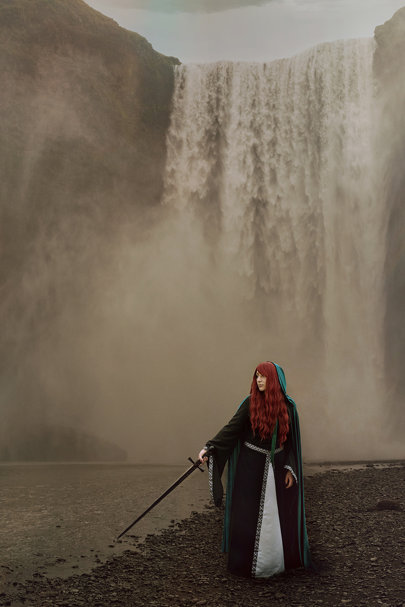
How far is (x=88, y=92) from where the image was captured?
2419 centimetres

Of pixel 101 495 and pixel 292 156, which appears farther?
pixel 292 156

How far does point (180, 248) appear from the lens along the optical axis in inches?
959

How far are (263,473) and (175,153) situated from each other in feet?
66.1

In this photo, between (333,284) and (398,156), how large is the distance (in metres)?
5.43

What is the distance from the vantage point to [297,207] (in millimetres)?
23257

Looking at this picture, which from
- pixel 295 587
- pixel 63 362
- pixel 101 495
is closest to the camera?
pixel 295 587

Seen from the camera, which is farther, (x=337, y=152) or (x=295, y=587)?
(x=337, y=152)

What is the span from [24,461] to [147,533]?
1156 cm

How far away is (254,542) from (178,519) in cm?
360

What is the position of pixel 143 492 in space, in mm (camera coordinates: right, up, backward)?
(-1279, -4073, -12737)

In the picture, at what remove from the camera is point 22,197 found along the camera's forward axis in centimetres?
2316

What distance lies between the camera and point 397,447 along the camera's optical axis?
67.8 feet

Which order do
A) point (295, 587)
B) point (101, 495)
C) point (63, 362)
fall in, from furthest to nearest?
point (63, 362) → point (101, 495) → point (295, 587)

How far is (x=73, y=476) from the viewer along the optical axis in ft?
50.4

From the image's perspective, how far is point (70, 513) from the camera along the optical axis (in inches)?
413

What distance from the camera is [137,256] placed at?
2432cm

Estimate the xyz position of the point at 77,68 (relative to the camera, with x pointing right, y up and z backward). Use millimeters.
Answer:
(-5027, 9399, -24134)

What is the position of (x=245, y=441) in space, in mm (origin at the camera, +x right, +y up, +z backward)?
(471, -1533, -6647)

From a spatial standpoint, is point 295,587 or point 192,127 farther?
point 192,127

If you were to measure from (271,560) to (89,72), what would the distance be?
2229 centimetres

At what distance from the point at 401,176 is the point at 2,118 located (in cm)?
1532

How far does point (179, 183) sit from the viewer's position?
80.8 ft
